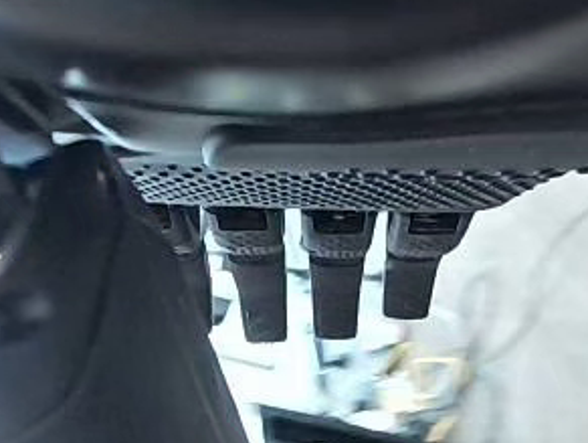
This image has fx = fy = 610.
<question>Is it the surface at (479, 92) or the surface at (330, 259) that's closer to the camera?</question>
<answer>surface at (479, 92)</answer>
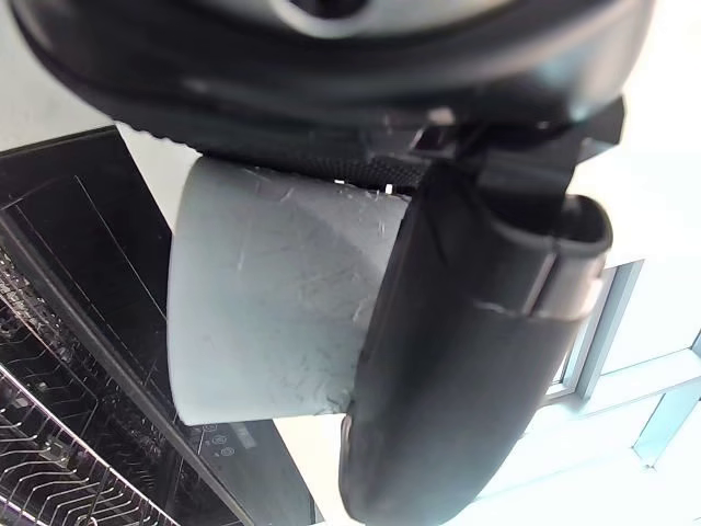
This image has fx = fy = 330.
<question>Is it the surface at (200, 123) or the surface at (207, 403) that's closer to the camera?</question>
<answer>surface at (200, 123)</answer>
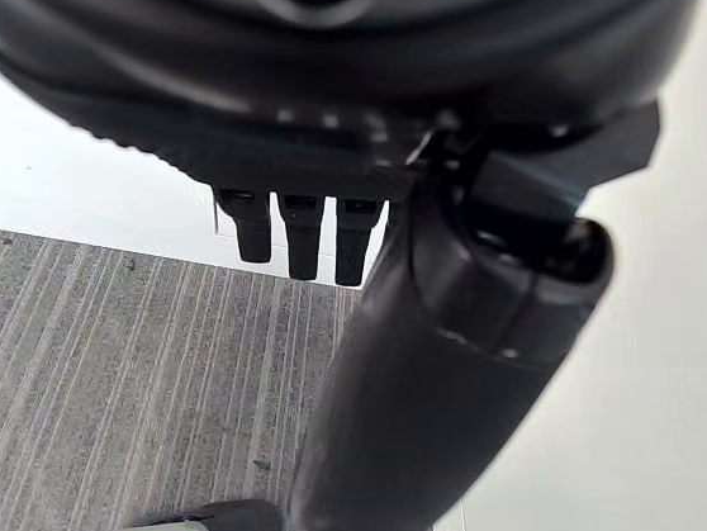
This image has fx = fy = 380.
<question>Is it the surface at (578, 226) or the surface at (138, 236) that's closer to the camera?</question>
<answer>surface at (578, 226)</answer>
